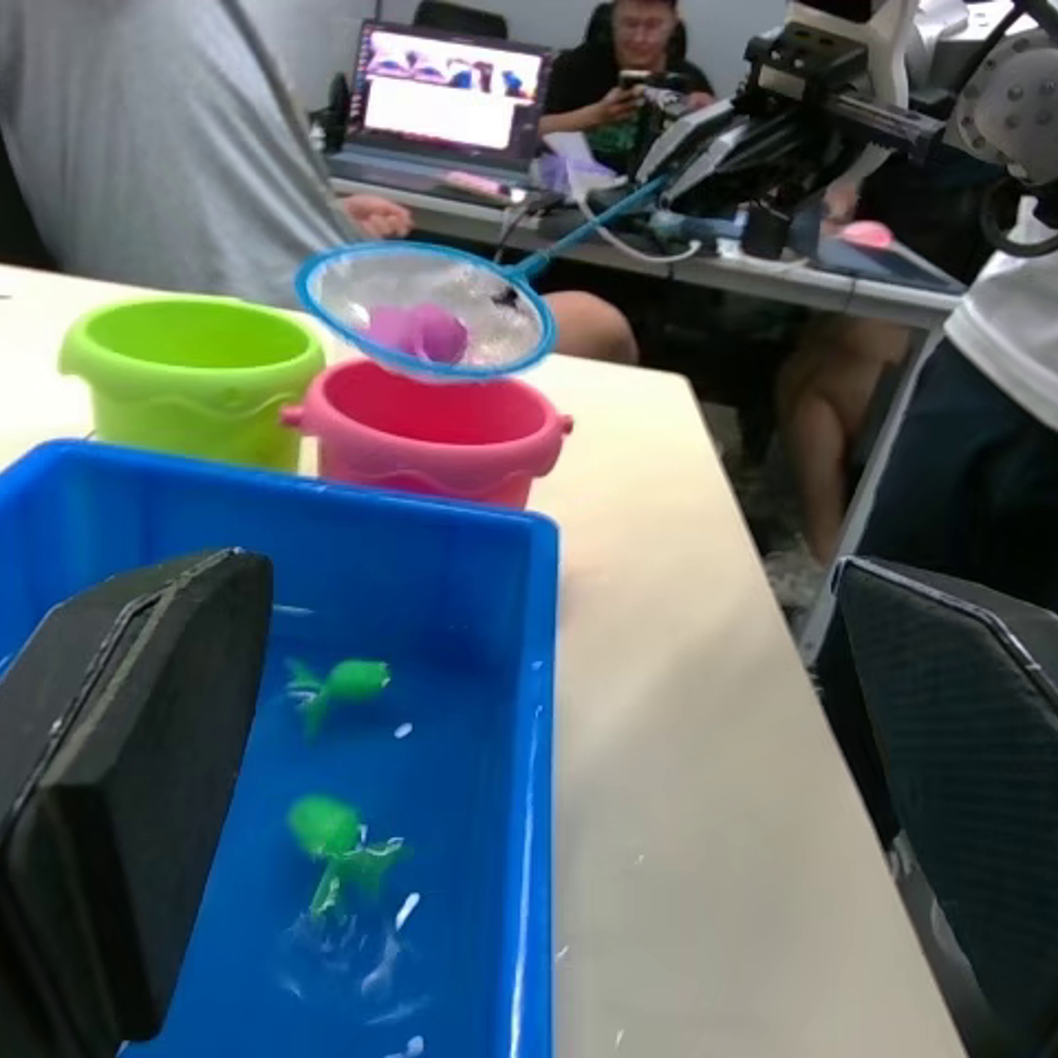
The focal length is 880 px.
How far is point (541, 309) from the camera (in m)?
0.375
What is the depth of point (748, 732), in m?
0.365
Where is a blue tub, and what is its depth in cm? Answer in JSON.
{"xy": [437, 589], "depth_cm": 32.8}
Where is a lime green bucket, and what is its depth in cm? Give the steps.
Location: (192, 375)
Opposite edges: (63, 354), (302, 392)
Apparent span = √((302 - 63)² + (392 - 354)²) = 242 px
Actual span ≈ 10.2 cm
Distance = focal length × actual span / apparent span = 880 × 10.2 / 242 = 37.1 cm
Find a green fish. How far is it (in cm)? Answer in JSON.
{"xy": [353, 682], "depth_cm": 32.2}
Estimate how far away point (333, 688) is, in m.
0.322
